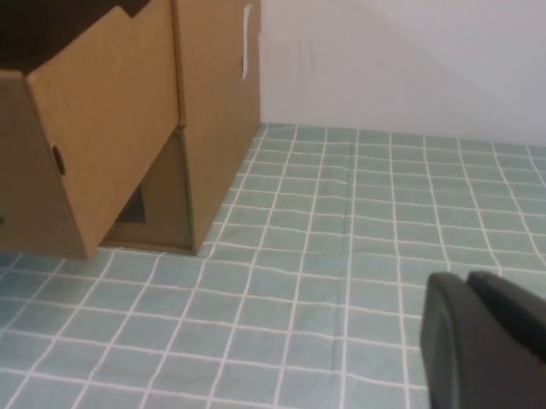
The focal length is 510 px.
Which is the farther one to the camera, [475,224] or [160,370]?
[475,224]

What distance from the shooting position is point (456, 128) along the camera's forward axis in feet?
2.53

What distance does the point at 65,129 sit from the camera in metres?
0.28

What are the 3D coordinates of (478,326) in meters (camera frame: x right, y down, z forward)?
(0.032, 0.017, 0.077)

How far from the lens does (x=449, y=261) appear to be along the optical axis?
0.53 metres

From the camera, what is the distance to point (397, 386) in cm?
39.5

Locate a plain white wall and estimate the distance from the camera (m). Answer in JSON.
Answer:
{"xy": [409, 60], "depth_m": 0.727}

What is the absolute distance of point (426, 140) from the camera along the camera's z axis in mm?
776

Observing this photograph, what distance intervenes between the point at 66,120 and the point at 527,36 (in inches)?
24.71

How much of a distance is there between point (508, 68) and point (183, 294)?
0.54 m

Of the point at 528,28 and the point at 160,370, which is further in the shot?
the point at 528,28

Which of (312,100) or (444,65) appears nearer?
(444,65)

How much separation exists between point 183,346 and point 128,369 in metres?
0.05

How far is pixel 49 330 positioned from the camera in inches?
17.54

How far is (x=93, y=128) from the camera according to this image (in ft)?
1.01

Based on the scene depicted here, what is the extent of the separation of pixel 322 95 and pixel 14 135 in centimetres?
57.5

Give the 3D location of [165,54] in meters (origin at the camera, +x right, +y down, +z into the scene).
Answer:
(-0.078, -0.121, 0.401)

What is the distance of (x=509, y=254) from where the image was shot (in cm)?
53.7
